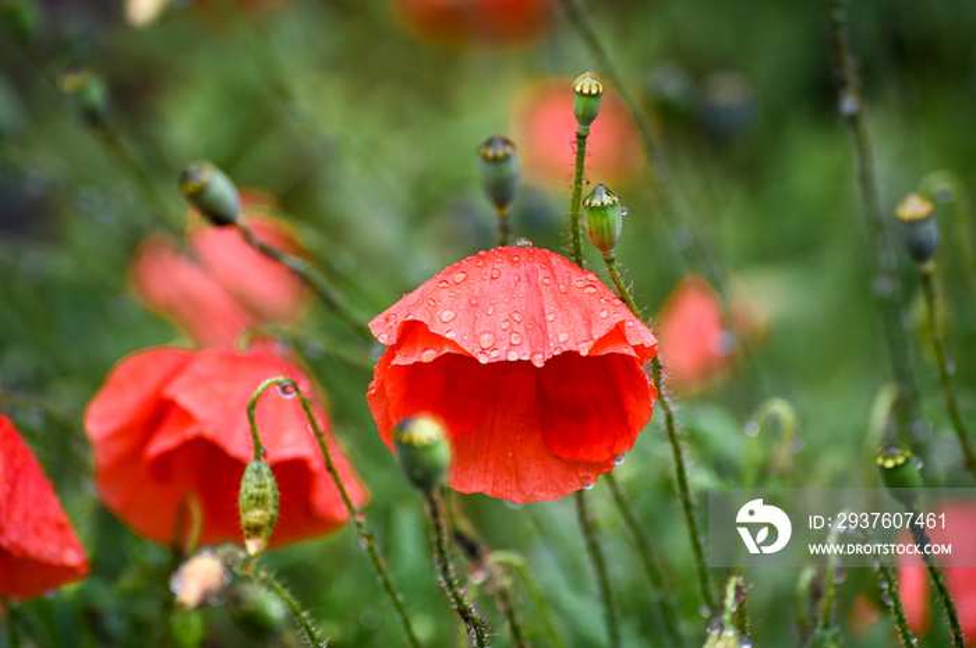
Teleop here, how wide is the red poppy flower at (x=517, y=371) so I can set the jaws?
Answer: 6.1 centimetres.
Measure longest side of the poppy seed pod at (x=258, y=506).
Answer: 2.0 centimetres.
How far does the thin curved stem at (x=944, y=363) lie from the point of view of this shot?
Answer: 34.9 centimetres.
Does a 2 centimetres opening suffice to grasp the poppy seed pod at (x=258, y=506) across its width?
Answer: Yes.
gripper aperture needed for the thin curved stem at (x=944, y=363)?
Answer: 0.2 centimetres.
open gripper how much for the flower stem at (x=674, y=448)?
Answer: 0.2 centimetres.
